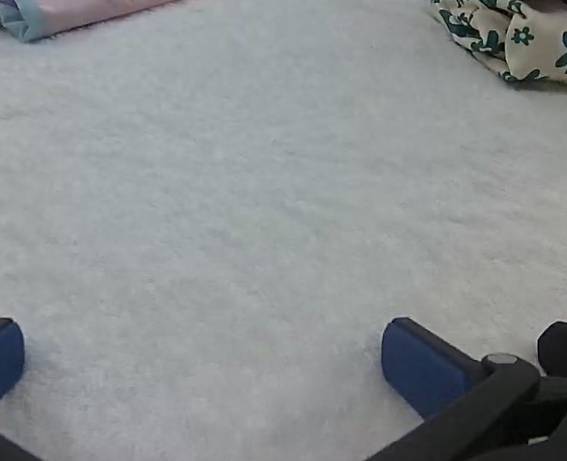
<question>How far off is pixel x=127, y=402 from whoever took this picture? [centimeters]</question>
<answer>13.4</answer>
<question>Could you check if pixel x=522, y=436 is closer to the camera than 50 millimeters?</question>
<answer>No.</answer>
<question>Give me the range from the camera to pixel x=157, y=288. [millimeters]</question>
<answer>164</answer>
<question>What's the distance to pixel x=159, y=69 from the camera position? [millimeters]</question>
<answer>272</answer>
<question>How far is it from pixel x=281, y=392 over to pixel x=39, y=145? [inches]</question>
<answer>5.8</answer>
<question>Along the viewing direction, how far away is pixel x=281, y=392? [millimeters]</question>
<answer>142</answer>
